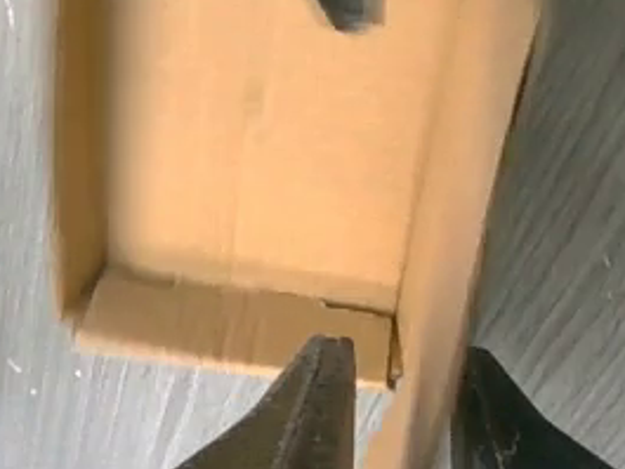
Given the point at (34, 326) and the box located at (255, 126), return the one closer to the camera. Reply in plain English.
Closer: the box located at (255, 126)

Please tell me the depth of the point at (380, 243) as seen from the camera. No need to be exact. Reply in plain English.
23 centimeters or so.

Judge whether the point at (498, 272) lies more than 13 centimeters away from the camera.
yes

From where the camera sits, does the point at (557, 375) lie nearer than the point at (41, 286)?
yes

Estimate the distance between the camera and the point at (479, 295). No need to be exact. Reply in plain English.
22 centimeters from the camera.

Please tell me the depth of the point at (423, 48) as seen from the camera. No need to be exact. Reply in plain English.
I'd estimate 20 centimeters.

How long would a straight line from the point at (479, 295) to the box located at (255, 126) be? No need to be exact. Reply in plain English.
Roughly 7 centimeters.

